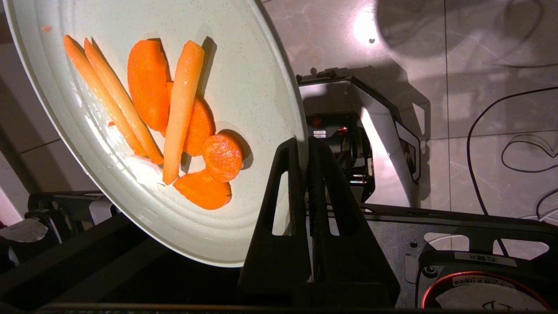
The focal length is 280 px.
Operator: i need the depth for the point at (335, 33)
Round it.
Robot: 40in
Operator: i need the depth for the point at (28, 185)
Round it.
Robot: 27in
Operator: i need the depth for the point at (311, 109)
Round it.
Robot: 35in
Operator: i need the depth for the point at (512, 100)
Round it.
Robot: 35in
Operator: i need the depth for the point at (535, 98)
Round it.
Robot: 34in
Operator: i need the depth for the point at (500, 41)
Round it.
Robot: 33in
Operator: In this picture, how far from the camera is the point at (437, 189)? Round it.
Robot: 44in
